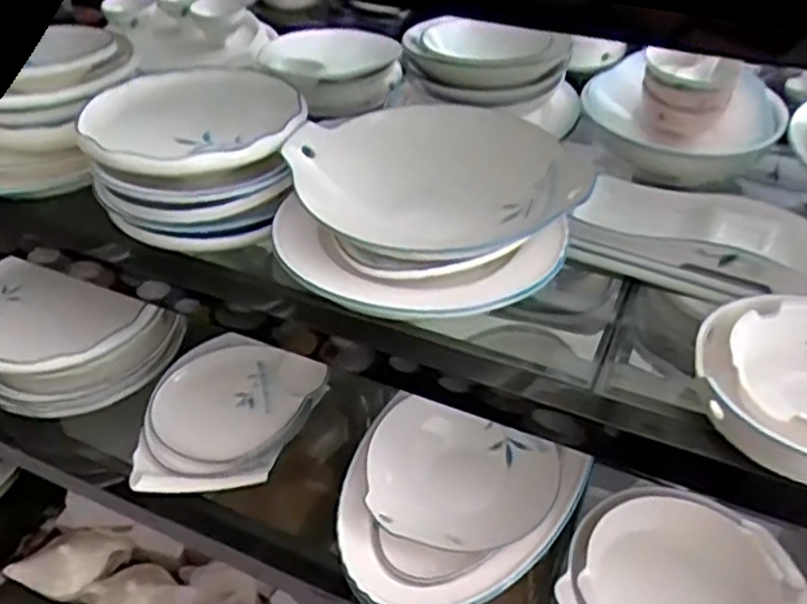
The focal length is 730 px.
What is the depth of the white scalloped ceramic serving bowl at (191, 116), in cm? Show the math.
Opposite edges: (77, 136), (306, 108)
Actual size ≈ 25.0 cm
Size in the image = √((306 - 77)² + (136 - 108)²) = 231 px
Distance = focal length · actual size / size in the image = 730 · 25.0 / 231 = 79.0 cm
